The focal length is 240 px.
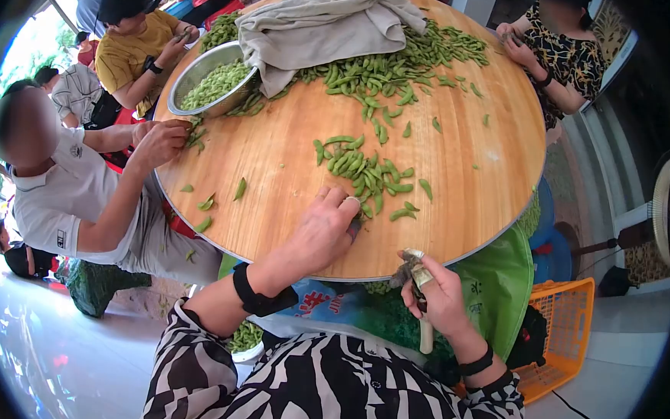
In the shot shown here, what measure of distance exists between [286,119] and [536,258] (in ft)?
4.272

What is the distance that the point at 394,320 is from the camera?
15.32 inches

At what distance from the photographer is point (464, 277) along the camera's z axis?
0.458 m

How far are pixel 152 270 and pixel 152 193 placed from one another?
0.285 m

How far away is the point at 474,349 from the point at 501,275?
226mm

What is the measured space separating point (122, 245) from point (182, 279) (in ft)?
0.871

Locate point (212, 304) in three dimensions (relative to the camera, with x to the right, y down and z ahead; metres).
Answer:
(-0.156, 0.121, 0.253)

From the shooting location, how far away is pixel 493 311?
1.235 feet

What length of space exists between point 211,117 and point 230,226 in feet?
0.890

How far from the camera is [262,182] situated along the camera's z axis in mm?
404

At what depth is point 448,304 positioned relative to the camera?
0.243 metres

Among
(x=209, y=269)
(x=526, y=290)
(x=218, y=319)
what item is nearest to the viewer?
(x=218, y=319)

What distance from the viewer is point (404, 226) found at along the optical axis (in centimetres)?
36.8

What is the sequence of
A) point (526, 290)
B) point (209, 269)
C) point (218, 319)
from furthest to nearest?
point (209, 269)
point (526, 290)
point (218, 319)

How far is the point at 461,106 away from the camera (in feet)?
1.410

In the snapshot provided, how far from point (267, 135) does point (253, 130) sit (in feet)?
0.116

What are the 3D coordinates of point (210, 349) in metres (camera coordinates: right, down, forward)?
(-0.159, 0.178, 0.231)

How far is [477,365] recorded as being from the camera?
0.233 meters

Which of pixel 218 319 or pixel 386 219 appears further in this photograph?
pixel 386 219

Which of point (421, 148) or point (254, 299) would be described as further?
point (421, 148)

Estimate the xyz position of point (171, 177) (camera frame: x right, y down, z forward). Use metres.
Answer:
(-0.362, -0.076, 0.428)

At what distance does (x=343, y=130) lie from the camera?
42.2 cm

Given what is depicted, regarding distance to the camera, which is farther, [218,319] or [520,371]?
[520,371]
